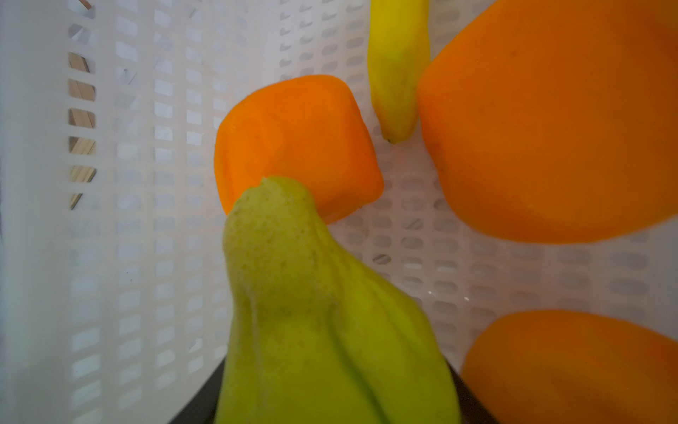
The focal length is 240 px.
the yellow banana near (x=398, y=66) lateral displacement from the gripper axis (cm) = right 2.9
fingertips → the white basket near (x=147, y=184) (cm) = 10.1
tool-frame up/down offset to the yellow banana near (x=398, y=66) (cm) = up 9.0
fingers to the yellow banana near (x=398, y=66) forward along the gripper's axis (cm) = 4.8
